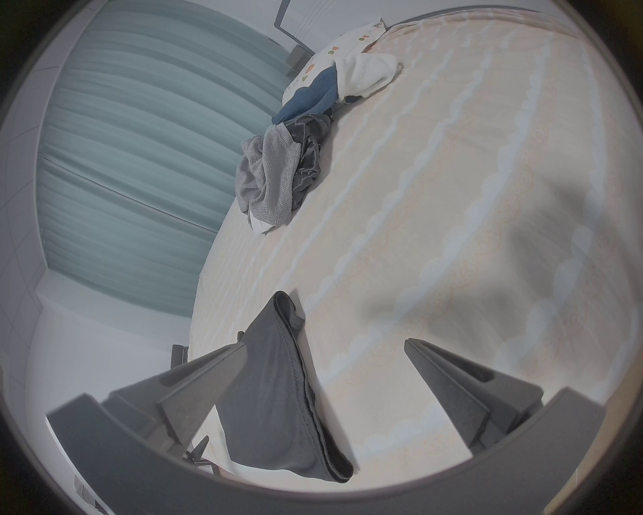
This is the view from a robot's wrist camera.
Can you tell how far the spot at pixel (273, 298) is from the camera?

0.213 m

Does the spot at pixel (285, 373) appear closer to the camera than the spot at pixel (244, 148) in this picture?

yes

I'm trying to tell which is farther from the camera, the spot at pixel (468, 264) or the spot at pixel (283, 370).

the spot at pixel (283, 370)

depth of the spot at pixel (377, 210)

0.172 m

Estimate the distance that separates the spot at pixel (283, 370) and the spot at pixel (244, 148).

0.388 m

